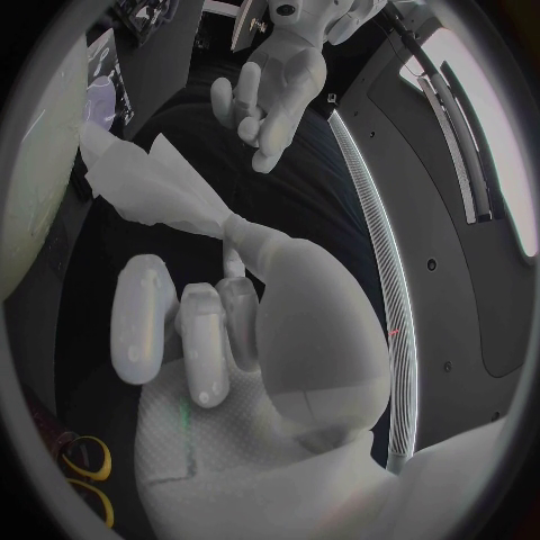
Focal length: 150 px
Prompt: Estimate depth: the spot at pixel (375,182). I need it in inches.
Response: The camera is 46.9 inches from the spot at pixel (375,182).

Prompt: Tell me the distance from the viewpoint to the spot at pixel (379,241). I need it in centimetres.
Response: Close to 113.0 centimetres.

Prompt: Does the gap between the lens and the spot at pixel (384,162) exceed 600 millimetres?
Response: Yes

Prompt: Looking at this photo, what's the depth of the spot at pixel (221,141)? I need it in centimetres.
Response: I'd say 74.2 centimetres.

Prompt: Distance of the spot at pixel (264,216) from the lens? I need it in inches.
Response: Roughly 29.6 inches.

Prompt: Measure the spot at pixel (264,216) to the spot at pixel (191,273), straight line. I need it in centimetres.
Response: Looks like 42.8 centimetres.

